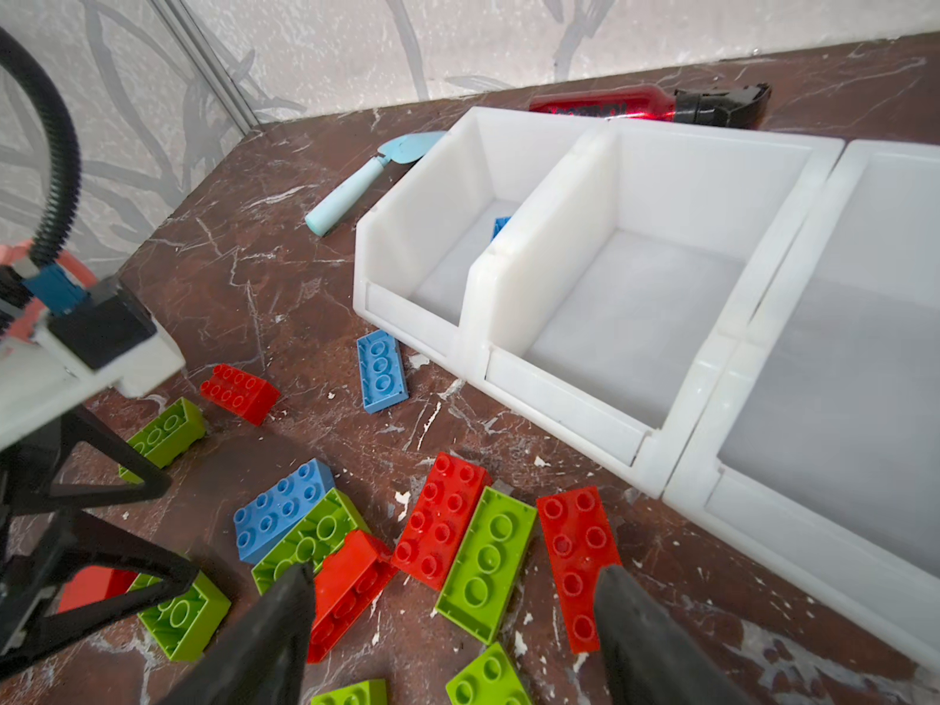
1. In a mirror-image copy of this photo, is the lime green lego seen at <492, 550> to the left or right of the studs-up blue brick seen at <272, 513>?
left
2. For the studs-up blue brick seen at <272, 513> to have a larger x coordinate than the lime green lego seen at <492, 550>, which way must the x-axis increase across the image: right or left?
left
